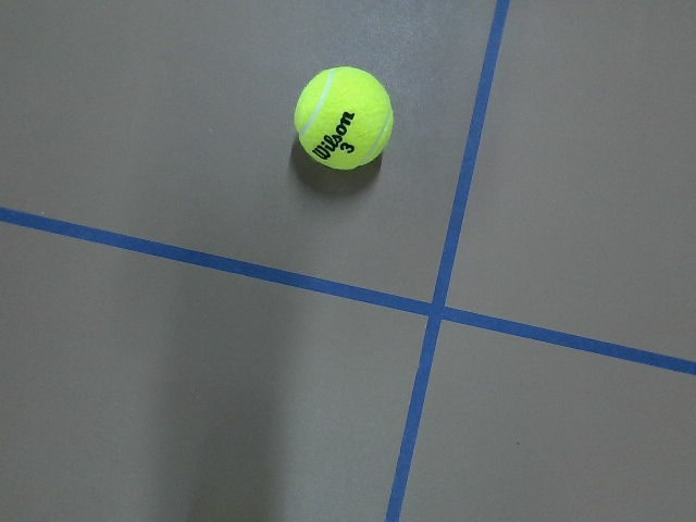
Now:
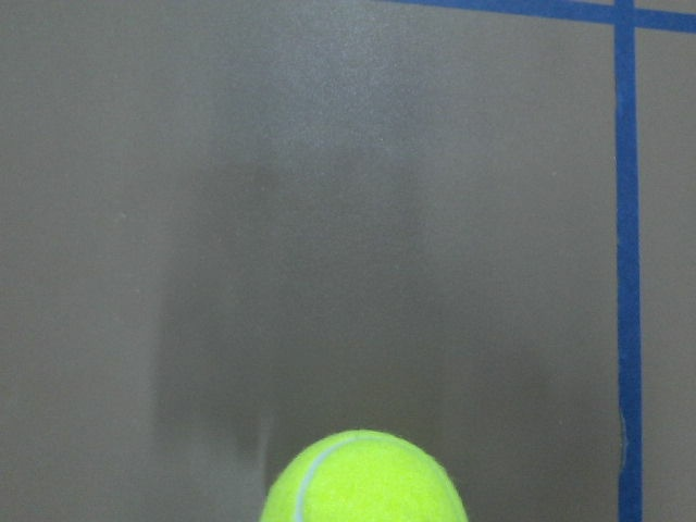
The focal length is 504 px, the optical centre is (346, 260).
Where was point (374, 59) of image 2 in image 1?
[274, 324]
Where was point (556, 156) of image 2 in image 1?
[374, 398]
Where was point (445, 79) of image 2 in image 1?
[315, 342]
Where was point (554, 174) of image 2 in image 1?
[370, 410]
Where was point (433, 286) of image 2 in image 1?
[286, 468]
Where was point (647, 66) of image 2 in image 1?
[443, 347]
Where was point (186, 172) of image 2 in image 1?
[153, 382]
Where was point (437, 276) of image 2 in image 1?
[289, 463]
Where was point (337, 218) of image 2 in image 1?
[237, 421]
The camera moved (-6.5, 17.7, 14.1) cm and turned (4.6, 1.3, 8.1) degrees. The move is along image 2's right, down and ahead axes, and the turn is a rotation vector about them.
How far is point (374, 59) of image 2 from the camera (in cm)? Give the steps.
In image 1: (274, 324)
Lens distortion: small
With the camera's turn undone = (274, 324) rotated by (-4.6, -1.3, -8.1) degrees = (274, 376)
Parallax in y = 376 - 59 = 317 px
Pixels from centre = 376 - 260 = 116 px
Depth = (focal length * move down - pixels from centre * move ahead) / parallax = (504 * 17.7 - 116 * 14.1) / 317 = (8920.8 - 1635.6) / 317 = 7285.2 / 317 = 23.0 cm
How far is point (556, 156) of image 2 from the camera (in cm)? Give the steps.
In image 1: (374, 398)
Lens distortion: small
With the camera's turn undone = (374, 398) rotated by (-4.6, -1.3, -8.1) degrees = (386, 437)
Parallax in y = 437 - 156 = 281 px
Pixels from centre = 437 - 260 = 177 px
Depth = (focal length * move down - pixels from centre * move ahead) / parallax = (504 * 17.7 - 177 * 14.1) / 281 = (8920.8 - 2495.7) / 281 = 6425.1 / 281 = 22.9 cm
